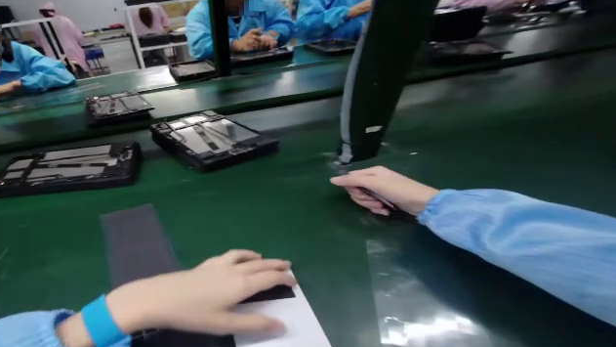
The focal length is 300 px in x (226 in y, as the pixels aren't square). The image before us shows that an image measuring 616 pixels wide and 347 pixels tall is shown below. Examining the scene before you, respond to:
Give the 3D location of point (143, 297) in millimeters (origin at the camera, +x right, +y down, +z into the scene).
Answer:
(-112, 119, 188)

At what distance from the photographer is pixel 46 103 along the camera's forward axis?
92.7cm

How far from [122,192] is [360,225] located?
0.329m

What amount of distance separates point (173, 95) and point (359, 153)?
133.2 cm

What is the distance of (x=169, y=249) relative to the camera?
1.034ft

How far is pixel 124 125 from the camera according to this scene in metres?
0.625

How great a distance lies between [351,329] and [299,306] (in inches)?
1.81

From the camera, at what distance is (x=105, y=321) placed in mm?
165

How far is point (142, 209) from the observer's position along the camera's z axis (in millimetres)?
371

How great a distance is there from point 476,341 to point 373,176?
20.7 centimetres

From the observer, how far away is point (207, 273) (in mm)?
230

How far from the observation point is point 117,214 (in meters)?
0.353

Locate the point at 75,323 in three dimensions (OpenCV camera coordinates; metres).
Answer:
(-0.154, 0.139, 0.162)

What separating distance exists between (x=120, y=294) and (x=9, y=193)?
0.384m

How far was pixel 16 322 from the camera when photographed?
146mm

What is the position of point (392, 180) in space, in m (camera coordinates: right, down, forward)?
(0.084, 0.012, 0.392)

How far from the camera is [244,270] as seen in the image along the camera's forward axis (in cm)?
24.9
